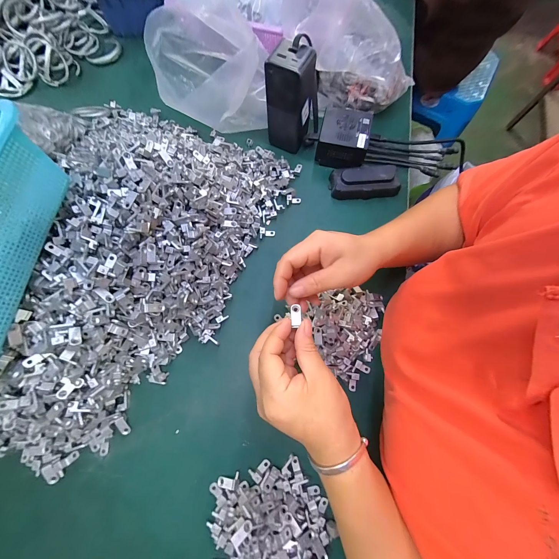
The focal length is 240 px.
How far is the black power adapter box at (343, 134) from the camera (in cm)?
39.6
